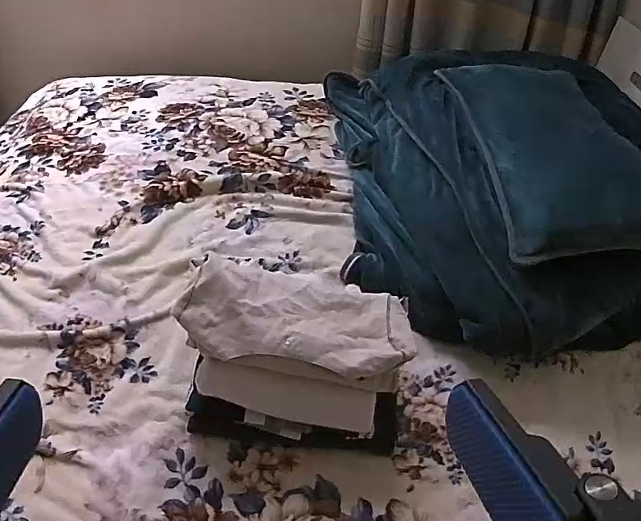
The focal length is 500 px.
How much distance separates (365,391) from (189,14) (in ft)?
4.727

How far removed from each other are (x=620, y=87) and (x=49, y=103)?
1.825 meters

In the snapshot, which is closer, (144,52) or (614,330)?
(614,330)

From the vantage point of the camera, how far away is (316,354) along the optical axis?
63.4cm

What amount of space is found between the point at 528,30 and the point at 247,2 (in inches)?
38.03

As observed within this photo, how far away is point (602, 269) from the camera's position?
765mm

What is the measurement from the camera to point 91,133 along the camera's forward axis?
1.208 metres

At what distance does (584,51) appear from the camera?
1452mm

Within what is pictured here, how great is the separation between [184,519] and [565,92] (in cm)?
117.1

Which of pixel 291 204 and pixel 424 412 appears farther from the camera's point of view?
pixel 291 204

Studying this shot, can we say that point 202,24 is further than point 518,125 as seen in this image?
Yes

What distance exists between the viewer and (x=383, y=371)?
64.9 cm

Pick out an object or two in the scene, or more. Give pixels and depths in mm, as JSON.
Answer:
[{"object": "heaped teal quilt", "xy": [518, 206], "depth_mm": 811}, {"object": "floral blanket", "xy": [108, 254], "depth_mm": 895}]

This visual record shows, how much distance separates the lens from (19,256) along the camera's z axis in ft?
2.845

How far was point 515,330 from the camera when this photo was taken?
0.759m

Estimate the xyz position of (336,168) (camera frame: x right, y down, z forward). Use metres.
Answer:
(0.042, -0.219, 1.165)

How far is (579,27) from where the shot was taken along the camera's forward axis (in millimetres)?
1389

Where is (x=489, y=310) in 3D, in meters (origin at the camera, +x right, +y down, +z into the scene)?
(0.281, 0.083, 0.777)
